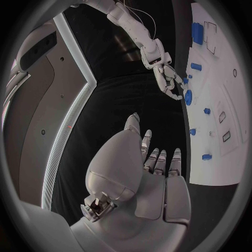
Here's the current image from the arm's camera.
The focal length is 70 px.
> If I'm looking through this camera, how far away is the gear near x=188, y=95?
roughly 22.4 centimeters
> Distance from camera: which is greater, the surface at x=152, y=89 or the surface at x=176, y=110?
the surface at x=152, y=89
> Looking at this photo, what's the depth of the surface at x=72, y=106?
roughly 103.9 centimeters
